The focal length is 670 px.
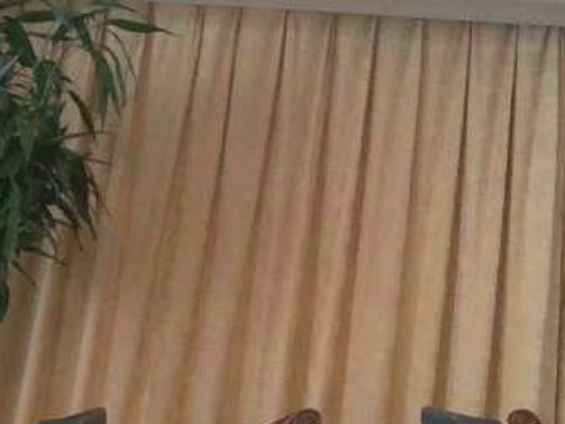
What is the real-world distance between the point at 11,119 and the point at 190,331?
99.4 centimetres

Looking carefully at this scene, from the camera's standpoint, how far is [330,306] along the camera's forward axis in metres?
2.357

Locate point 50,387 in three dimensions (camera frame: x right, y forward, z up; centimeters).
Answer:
(-85.2, 234.7, -64.3)

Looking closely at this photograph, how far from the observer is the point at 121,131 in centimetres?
257.3

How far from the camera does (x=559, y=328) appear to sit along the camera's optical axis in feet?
7.557

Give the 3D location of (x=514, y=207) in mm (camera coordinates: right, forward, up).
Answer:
(799, 2384, 9)

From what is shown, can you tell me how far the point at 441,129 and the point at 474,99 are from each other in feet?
0.526

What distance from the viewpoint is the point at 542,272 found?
2299 mm

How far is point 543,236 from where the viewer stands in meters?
2.331

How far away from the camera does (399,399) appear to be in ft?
7.467

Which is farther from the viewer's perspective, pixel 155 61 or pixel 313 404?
pixel 155 61

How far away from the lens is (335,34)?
103.46 inches

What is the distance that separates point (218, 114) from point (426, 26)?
0.845m

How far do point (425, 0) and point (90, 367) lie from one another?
1769 mm

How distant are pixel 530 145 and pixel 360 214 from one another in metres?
0.636

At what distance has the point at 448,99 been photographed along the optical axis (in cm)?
252.6

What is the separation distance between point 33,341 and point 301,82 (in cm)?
139.4

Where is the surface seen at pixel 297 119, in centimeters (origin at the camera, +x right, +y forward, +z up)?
(5.2, 254.7, 34.1)

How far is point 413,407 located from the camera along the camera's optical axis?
88.44 inches
